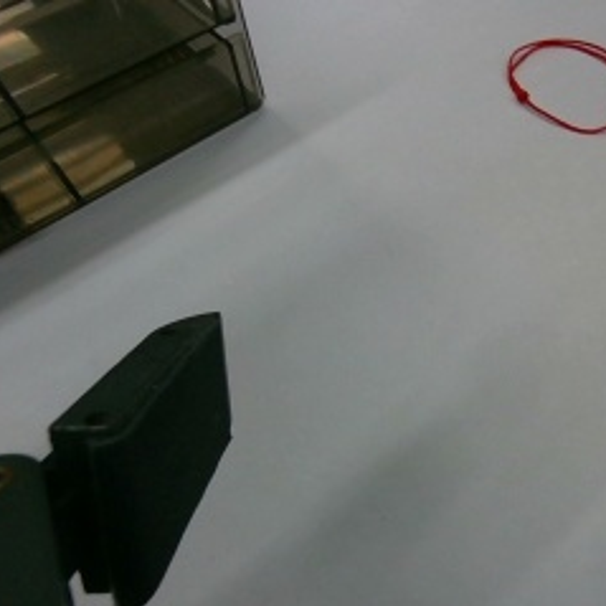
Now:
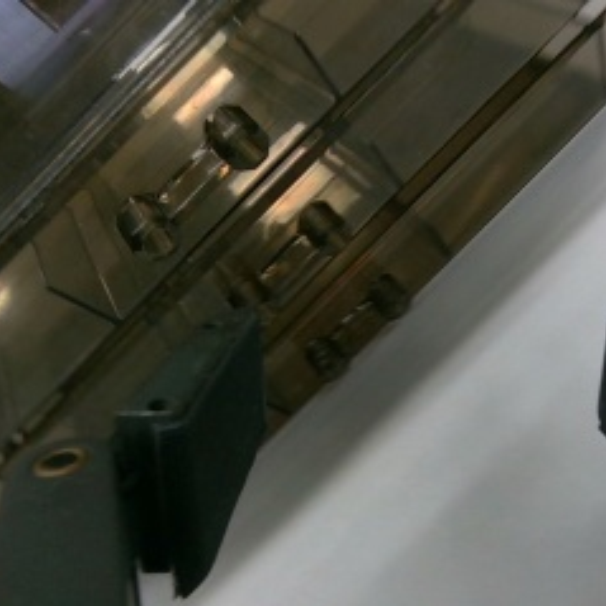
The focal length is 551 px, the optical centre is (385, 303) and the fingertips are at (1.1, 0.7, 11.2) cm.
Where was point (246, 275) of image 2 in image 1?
out of view
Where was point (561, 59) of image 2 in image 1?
[200, 56]
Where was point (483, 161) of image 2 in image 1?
[117, 121]
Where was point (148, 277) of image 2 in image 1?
out of view
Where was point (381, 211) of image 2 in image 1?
[6, 130]
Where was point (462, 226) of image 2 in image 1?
[99, 177]
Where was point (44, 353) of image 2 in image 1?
out of view
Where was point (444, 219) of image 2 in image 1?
[77, 164]
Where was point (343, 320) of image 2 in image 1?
out of view
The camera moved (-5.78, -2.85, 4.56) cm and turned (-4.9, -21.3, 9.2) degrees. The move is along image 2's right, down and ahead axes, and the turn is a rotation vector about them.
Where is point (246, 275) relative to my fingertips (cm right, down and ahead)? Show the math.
In image 1: out of view, so can't triangulate
Depth ~ 13.6 cm
Right of the camera = (x - centre x) * depth / focal length = (246 - 385) * 13.6 / 551 = -3.4 cm
Down from the camera = (y - centre y) * depth / focal length = (275 - 303) * 13.6 / 551 = -0.7 cm
From the fingertips = (right, down, depth) - fingertips = (-3.4, -0.7, 13.6) - (1.1, 0.7, 11.2) = (-4.5, -1.4, 2.4) cm
Would the fingertips close on that exact spot? no
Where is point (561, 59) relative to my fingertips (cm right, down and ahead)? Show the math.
In image 1: (200, 56)
Lens distortion: small
Without the rotation = (200, 56) rotated by (4.9, 21.3, -9.2) degrees = (368, 32)
Disparity in x = 368 - 561 = -193 px
Pixels from centre = 368 - 385 = -17 px
Depth = (focal length * move right - pixels from centre * move ahead) / disparity = (551 * (-5.78) - (-17) * 4.56) / (-193) = (-3184.78 - (-77.52)) / (-193) = -3107.26 / (-193) = 16.1 cm
Right of the camera = (x - centre x) * depth / focal length = (561 - 385) * 16.1 / 551 = 5.1 cm
Down from the camera = (y - centre y) * depth / focal length = (59 - 303) * 16.1 / 551 = -7.1 cm
From the fingertips = (right, down, depth) - fingertips = (5.1, -7.1, 16.1) - (1.1, 0.7, 11.2) = (4.0, -7.8, 4.9) cm
Would the fingertips close on that exact spot? no
